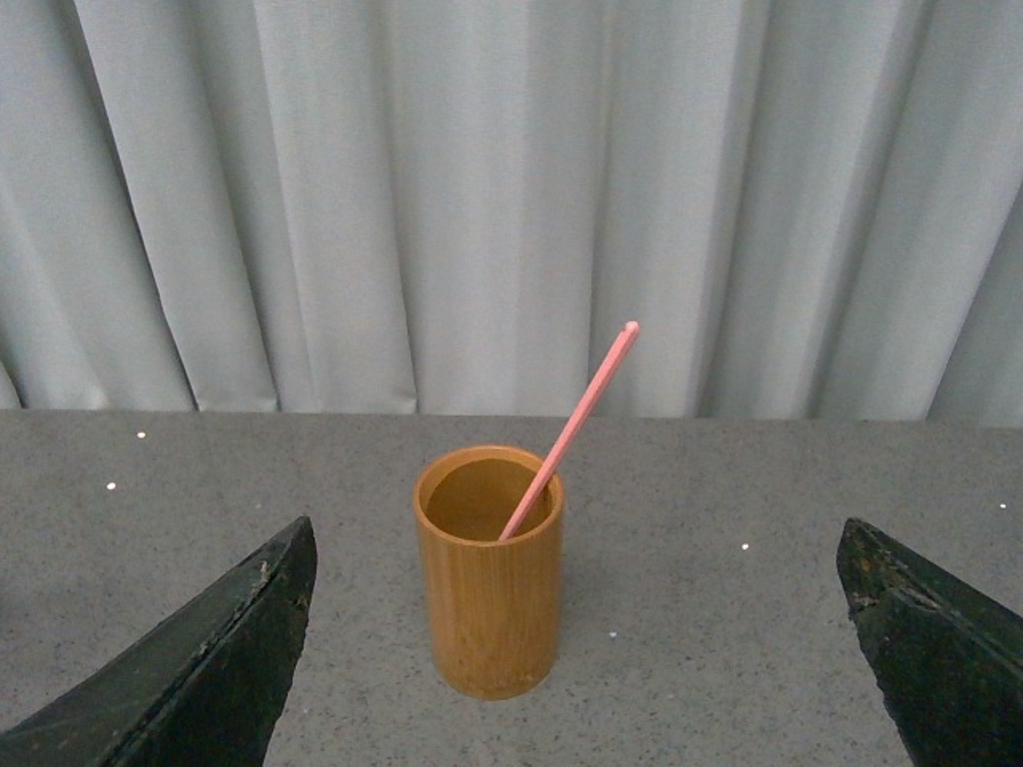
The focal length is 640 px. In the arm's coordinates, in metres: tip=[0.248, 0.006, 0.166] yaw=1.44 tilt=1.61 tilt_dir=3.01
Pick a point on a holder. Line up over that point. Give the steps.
Holder: pixel (491, 595)
Where the gripper would land: below the image
Offset right in the image: about -0.025 m
Offset up in the image: about 0.165 m
Image right, in the arm's axes = (cos(yaw), sin(yaw)) = (cos(1.44), sin(1.44)) = (0.130, 0.991)
Image up, in the arm's axes = (-sin(yaw), cos(yaw)) = (-0.991, 0.130)
Move = offset right * image right + offset up * image up = -0.025 * (0.130, 0.991) + 0.165 * (-0.991, 0.130) = (-0.167, -0.003) m
Target = tip + move = (0.248, 0.006) + (-0.167, -0.003) = (0.081, 0.003) m
Distance to move = sqrt((-0.167)^2 + (-0.003)^2) = 0.167 m
Already lined up (within 0.02 m)? 0.167 >= 0.02, so no
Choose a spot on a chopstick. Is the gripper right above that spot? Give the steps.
Chopstick: pixel (569, 432)
Where the gripper would land: below the image
Offset right in the image: about 0.018 m
Offset up in the image: about 0.214 m
Image right, in the arm's axes = (cos(yaw), sin(yaw)) = (cos(1.44), sin(1.44)) = (0.130, 0.991)
Image up, in the arm's axes = (-sin(yaw), cos(yaw)) = (-0.991, 0.130)
Move = offset right * image right + offset up * image up = 0.018 * (0.130, 0.991) + 0.214 * (-0.991, 0.130) = (-0.210, 0.046) m
Target = tip + move = (0.248, 0.006) + (-0.210, 0.046) = (0.038, 0.052) m
Distance to move = sqrt((-0.210)^2 + 0.046^2) = 0.215 m
Lined up (within 0.02 m)? 0.215 >= 0.02, so no
